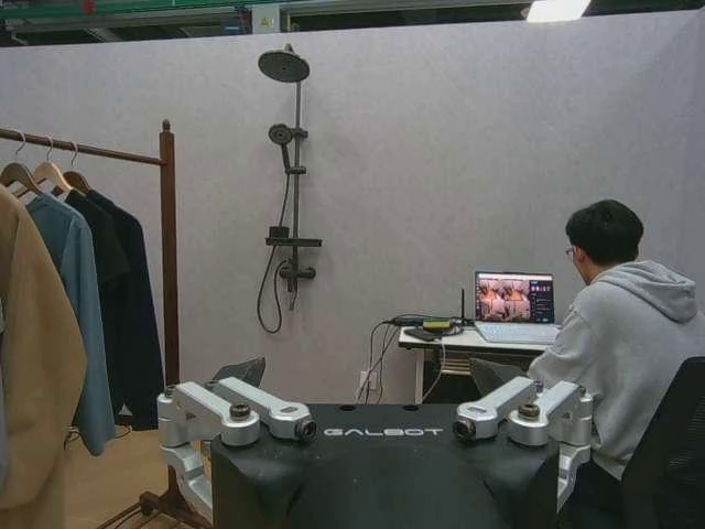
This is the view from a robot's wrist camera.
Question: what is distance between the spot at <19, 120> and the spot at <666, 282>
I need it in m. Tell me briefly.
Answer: ~3.24 m

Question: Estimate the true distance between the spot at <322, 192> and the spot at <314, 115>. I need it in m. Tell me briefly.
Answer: That's roughly 0.40 m.

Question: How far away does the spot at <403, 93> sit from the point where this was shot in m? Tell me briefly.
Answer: I'd say 2.15 m.

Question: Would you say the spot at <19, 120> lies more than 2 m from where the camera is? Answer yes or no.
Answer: Yes.

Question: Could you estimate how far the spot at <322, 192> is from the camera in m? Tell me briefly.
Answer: The depth is 2.26 m.

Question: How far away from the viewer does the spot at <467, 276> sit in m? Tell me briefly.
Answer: It's roughly 2.17 m from the lens.

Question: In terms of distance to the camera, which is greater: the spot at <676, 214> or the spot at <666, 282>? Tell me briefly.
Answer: It's the spot at <676, 214>.

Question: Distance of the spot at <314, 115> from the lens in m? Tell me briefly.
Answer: The camera is 2.23 m from the spot at <314, 115>.

